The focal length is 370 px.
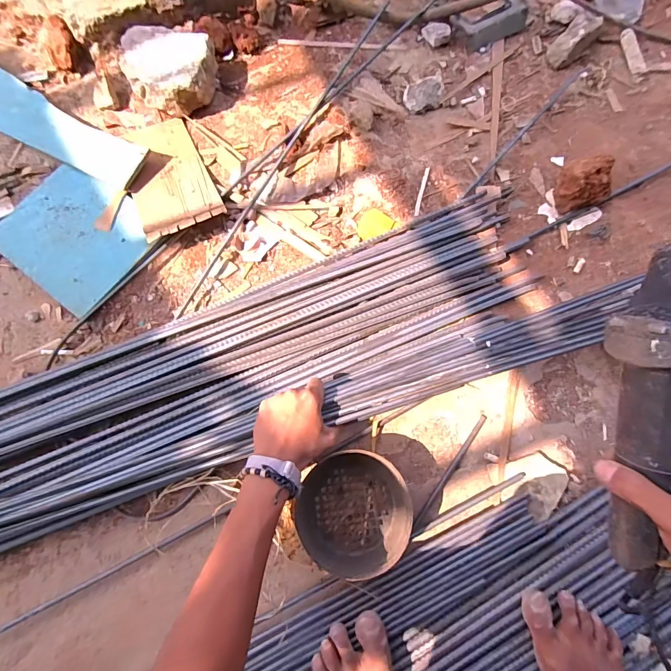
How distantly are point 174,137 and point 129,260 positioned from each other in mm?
240

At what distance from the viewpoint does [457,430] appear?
21.10 inches

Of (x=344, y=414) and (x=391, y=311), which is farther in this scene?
(x=391, y=311)

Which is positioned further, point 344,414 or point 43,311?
point 43,311

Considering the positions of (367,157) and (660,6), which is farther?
(660,6)

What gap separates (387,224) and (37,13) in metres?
0.78

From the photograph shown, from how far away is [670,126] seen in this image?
644 mm

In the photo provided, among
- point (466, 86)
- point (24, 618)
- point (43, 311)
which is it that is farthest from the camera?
point (466, 86)

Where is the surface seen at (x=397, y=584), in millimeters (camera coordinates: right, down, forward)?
(77, 311, 467)

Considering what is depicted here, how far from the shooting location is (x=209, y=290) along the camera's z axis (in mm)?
602

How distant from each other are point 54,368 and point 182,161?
395 mm

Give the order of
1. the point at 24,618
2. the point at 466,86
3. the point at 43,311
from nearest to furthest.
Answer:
1. the point at 24,618
2. the point at 43,311
3. the point at 466,86

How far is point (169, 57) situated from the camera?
0.60 meters

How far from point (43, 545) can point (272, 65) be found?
85.3 centimetres

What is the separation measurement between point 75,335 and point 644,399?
702mm

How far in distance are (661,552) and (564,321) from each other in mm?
293

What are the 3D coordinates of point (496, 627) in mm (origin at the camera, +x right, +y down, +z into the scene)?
(202, 368, 469)

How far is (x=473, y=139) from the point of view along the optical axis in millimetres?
650

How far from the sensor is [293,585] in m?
0.49

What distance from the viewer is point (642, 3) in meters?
0.69

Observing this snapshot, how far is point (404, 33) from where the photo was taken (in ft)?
2.27

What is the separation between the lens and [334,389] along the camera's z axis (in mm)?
498

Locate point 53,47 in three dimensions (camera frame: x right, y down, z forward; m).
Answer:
(-0.495, -0.506, 0.655)
